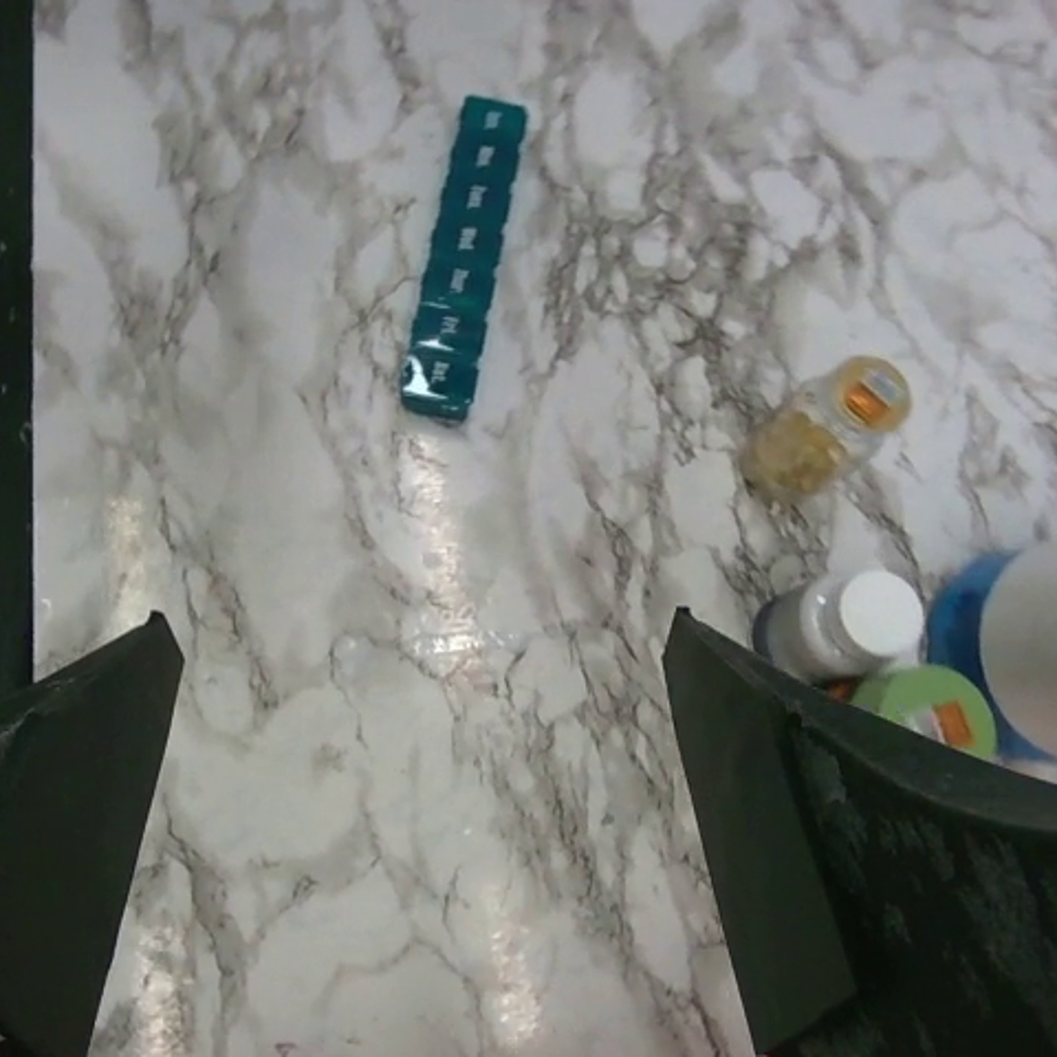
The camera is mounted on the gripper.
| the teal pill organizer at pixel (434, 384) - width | 3.7 centimetres |
